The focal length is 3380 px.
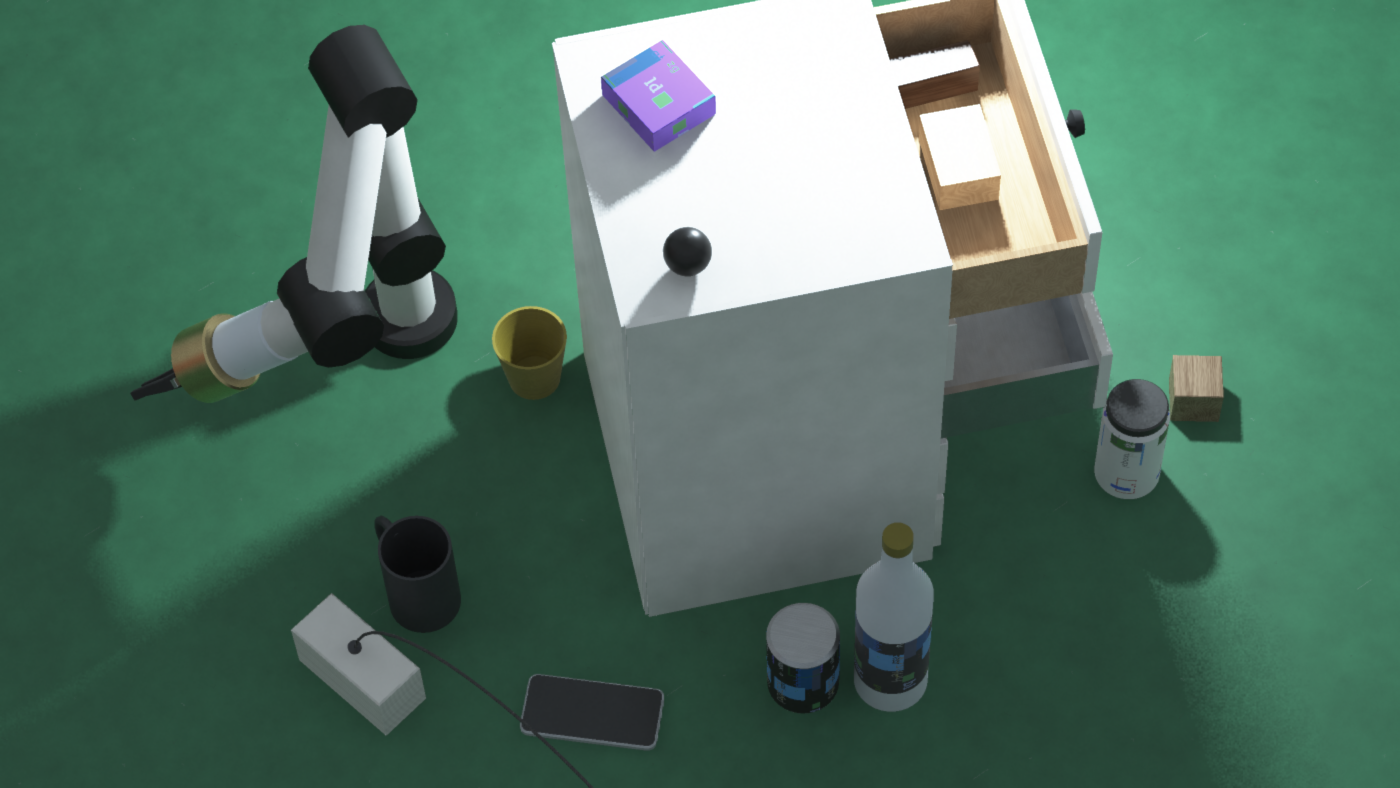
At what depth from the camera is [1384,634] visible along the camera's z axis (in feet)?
11.468

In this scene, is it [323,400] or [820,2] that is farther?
[323,400]

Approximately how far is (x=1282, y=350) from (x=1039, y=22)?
51.3cm

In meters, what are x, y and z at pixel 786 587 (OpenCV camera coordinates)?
(0.091, 0.202, 3.538)

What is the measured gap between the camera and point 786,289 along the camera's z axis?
10.075 feet

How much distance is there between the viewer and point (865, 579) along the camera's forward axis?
130.39 inches

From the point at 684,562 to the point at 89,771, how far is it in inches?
25.34

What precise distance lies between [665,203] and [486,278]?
2.180 feet

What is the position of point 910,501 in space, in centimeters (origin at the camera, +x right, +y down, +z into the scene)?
(21.4, 10.9, 343.9)

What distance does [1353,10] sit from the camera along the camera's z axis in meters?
3.919

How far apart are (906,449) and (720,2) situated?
2.658 feet

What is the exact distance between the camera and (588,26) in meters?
3.935

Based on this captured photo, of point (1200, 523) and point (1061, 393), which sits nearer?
point (1061, 393)

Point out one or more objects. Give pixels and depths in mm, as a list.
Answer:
- block (936, 74): 3275 mm
- phone (593, 712): 3462 mm

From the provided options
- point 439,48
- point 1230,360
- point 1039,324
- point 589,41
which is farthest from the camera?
point 439,48

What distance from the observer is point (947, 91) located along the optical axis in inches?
129.94

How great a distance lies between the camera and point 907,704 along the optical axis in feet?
11.343

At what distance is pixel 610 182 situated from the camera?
313.8 cm
